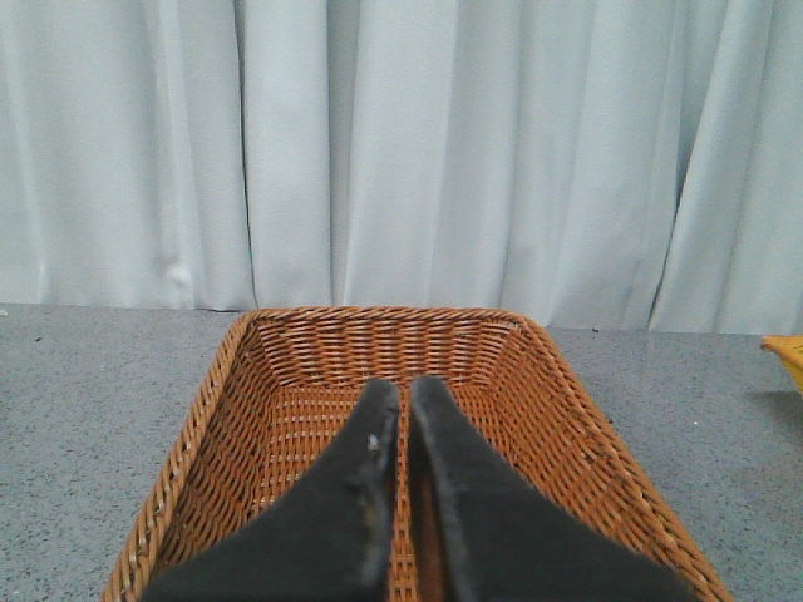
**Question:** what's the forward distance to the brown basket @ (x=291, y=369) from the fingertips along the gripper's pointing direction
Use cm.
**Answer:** 34.3 centimeters

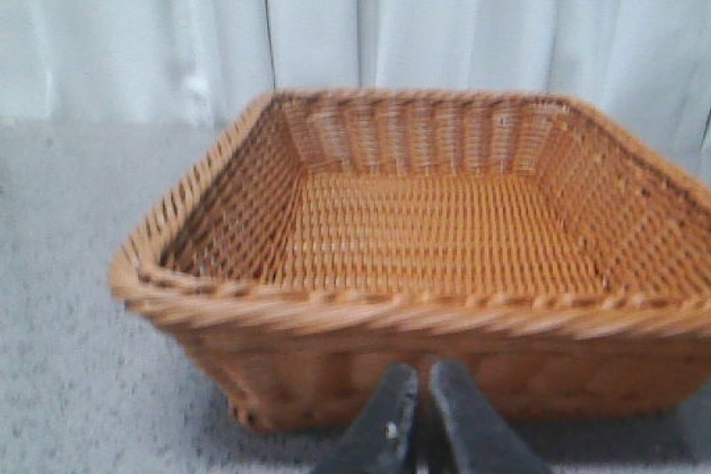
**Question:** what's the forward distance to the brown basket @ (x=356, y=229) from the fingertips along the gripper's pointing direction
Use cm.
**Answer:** 27.3 centimeters

